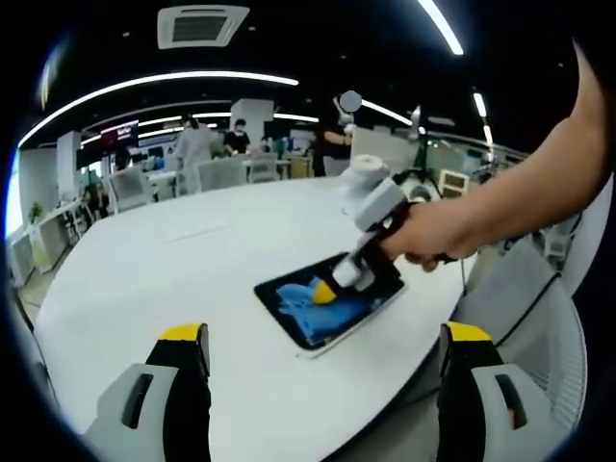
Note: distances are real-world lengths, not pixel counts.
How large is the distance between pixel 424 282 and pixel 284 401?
32.5 centimetres

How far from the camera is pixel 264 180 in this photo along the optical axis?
334.1 centimetres

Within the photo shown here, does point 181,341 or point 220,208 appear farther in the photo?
point 220,208

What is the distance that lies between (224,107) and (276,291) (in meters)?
5.801

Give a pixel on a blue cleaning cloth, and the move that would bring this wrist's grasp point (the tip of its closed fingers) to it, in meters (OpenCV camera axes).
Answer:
[313,300], offset (-0.005, 0.044, 0.159)

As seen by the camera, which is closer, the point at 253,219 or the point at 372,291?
the point at 372,291

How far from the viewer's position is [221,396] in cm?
14.8

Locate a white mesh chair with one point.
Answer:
[539,327]

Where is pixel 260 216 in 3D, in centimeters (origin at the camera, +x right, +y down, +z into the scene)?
(-19.4, -6.4, 66.2)

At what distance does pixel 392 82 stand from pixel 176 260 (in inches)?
189.34

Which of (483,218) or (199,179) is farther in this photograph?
(199,179)

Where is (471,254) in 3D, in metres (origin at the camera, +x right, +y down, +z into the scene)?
(0.160, 0.020, 0.170)

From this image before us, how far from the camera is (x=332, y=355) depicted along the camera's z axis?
217 mm

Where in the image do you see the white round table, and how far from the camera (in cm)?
(173, 269), 34.6 cm

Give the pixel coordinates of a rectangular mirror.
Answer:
[371,294]

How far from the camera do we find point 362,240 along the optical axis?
21.7cm

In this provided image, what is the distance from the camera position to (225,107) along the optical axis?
425.6cm

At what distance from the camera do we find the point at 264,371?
0.623 ft

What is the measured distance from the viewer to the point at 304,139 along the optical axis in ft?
15.308

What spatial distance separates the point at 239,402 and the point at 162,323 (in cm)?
17.4

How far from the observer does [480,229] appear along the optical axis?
0.478 feet
